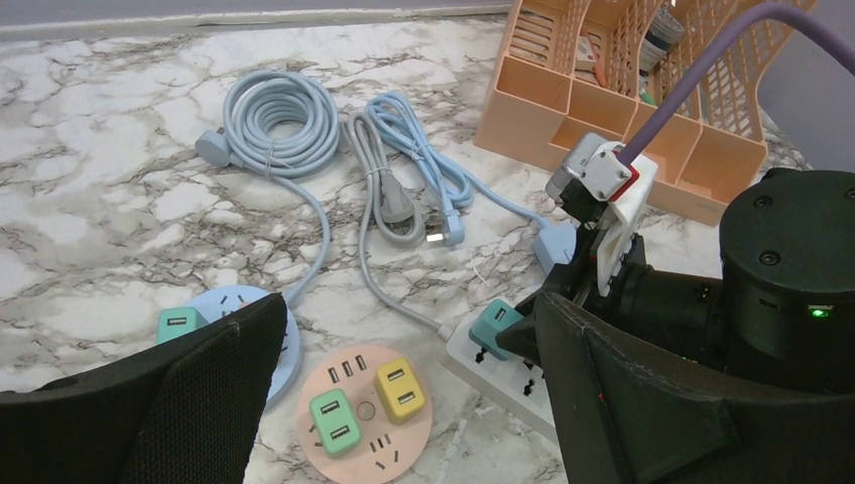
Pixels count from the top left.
With respect to the white power strip, the teal plug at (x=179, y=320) is positioned to the left in the frame.
To get the yellow charger at (x=396, y=383) to the position of the teal plug at (x=179, y=320), move it in camera terms 15.4 centimetres left, 4.7 centimetres up and 0.8 centimetres back.
